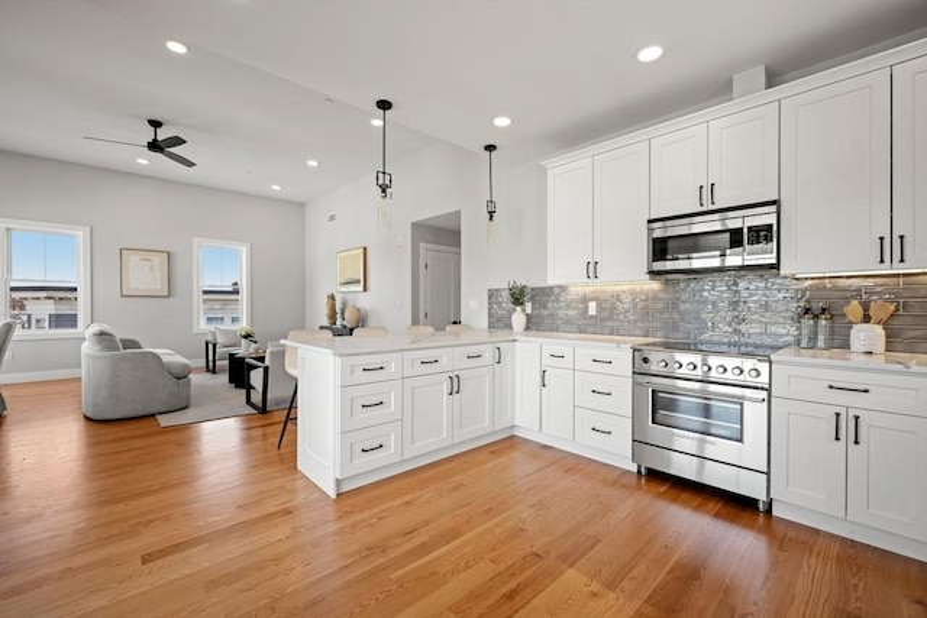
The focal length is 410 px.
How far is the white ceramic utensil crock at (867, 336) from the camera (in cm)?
233.2
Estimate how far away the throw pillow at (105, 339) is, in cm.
430.5
